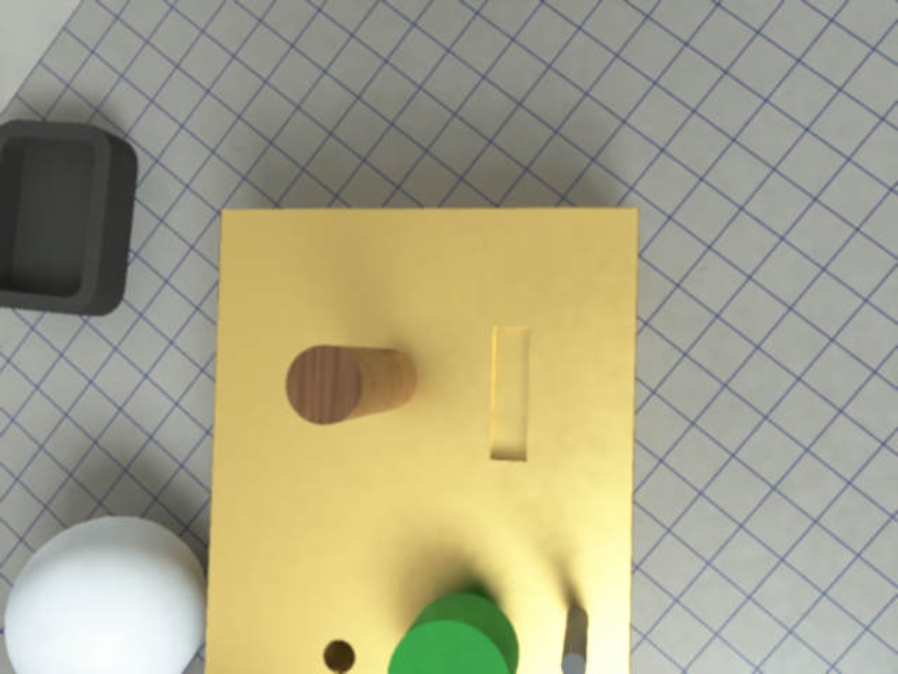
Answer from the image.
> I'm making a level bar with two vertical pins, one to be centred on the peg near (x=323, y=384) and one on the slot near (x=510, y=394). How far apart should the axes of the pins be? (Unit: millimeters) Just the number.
39
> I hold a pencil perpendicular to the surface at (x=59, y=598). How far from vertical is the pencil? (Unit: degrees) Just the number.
23
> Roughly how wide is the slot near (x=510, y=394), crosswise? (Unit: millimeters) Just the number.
11
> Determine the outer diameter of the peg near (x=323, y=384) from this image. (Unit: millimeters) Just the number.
20
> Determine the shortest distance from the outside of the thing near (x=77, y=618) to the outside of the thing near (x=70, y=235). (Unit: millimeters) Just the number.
79
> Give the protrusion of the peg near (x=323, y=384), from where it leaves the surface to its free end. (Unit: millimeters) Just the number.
61
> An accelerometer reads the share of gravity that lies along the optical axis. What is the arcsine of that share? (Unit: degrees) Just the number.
79
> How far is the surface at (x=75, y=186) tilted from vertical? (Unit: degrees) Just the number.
90
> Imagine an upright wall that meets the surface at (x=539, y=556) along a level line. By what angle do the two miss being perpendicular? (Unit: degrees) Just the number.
0
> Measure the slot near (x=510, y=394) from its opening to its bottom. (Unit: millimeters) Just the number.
5
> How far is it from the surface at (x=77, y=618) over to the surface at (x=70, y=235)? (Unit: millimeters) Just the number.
152
